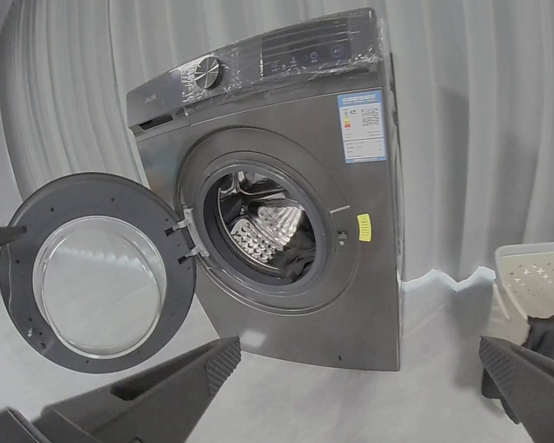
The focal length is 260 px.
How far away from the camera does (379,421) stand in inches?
19.49

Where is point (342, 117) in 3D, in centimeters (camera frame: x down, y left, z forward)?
(-16.2, -9.5, 36.8)

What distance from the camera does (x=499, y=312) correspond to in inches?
14.78

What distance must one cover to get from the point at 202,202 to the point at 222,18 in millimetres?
717

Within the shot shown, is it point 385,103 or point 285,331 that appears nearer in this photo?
point 385,103

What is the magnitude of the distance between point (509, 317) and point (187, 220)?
2.396ft

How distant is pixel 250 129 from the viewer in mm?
464

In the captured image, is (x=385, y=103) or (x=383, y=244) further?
(x=383, y=244)

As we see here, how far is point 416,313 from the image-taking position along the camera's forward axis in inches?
29.61

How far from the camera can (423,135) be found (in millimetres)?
630

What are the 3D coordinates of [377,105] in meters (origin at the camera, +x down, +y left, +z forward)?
(-0.174, -0.142, 0.335)

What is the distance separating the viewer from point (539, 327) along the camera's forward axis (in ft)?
0.783

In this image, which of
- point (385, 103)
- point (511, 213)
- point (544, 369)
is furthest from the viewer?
point (511, 213)

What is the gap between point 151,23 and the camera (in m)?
0.897

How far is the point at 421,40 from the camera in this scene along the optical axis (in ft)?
1.700

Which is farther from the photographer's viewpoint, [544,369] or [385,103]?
[385,103]

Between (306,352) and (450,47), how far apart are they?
37.33 inches

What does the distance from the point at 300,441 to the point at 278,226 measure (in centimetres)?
63.7

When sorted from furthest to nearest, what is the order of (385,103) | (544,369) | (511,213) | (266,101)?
(511,213) → (266,101) → (385,103) → (544,369)

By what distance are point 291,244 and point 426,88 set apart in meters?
0.590

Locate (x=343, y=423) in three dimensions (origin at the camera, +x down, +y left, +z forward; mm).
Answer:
(508, -131, 527)

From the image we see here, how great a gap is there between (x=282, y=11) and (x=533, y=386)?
1008mm

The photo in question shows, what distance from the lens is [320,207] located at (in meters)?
0.470
